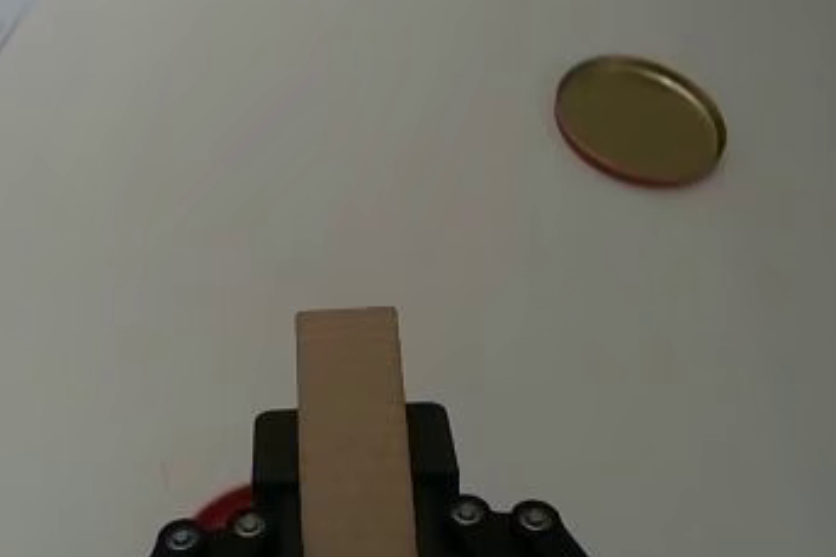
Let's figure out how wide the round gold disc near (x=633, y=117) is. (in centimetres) 6.5cm, roughly.
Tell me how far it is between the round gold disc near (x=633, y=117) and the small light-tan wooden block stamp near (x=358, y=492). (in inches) approx 10.1in
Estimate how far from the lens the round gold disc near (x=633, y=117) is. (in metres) That's 0.372m.
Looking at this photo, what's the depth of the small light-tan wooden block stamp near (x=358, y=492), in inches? Roughly 6.1in.
